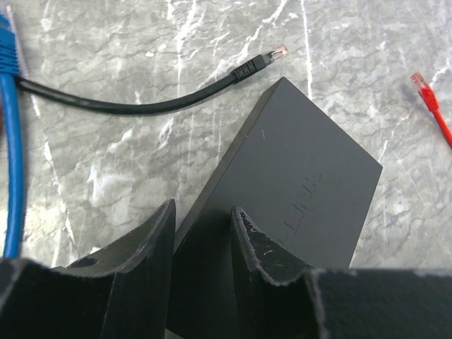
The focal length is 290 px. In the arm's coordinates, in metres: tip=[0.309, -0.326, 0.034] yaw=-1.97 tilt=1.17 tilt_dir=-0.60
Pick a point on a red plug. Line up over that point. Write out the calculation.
Red plug: pixel (425, 92)
Where the gripper would land: (206, 212)
Error right in the picture ≈ 0.222 m
Error up in the picture ≈ 0.127 m
Picture right, in the arm's axes = (cos(yaw), sin(yaw)) = (cos(-1.97), sin(-1.97)) = (-0.389, -0.921)
Picture up, in the arm's axes = (-sin(yaw), cos(yaw)) = (0.921, -0.389)
Move = error right × picture right + error up × picture up = 0.222 × (-0.389, -0.921) + 0.127 × (0.921, -0.389) = (0.031, -0.254) m
New position = tip + move = (0.309, -0.326) + (0.031, -0.254) = (0.340, -0.580) m
Distance to move = √(0.031² + (-0.254)²) = 0.256 m
Lined up already (within 0.02 m)? 0.256 ≥ 0.02, so no
